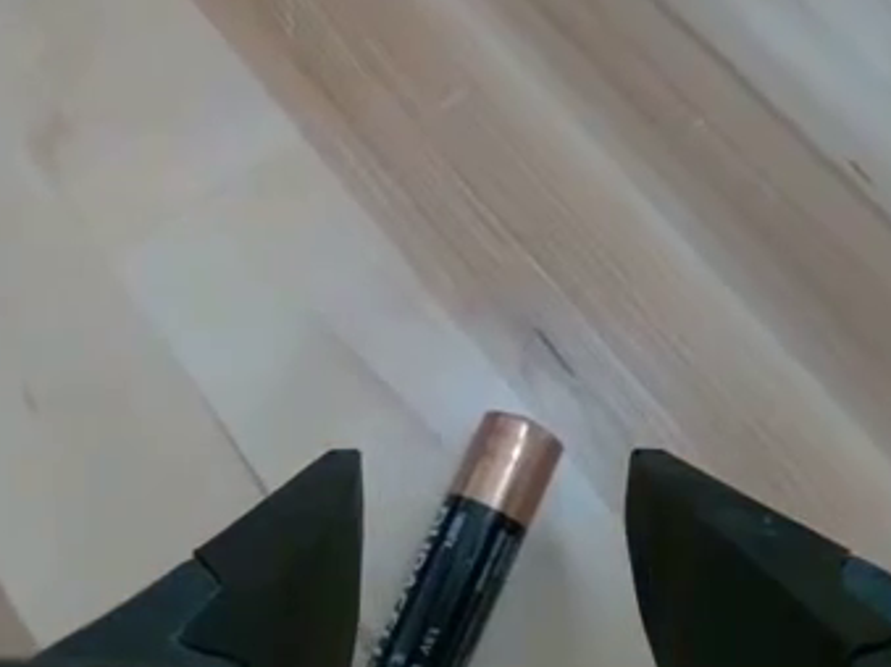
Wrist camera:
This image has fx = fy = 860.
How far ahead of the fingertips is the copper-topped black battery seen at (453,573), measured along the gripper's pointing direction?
12 millimeters
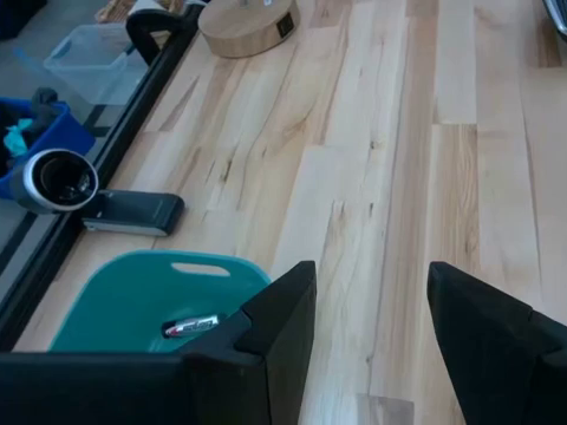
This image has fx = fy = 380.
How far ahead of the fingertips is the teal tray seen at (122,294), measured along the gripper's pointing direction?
152 millimeters
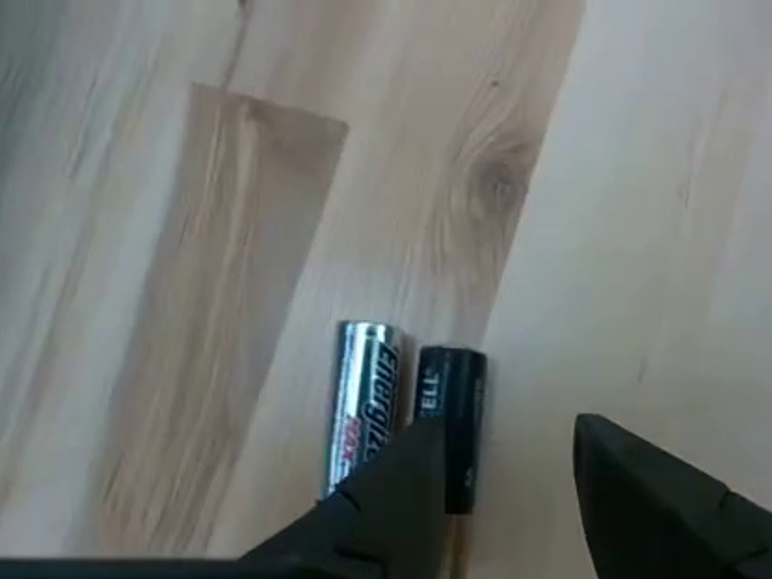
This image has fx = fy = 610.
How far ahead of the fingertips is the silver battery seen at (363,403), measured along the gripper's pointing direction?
13 millimeters
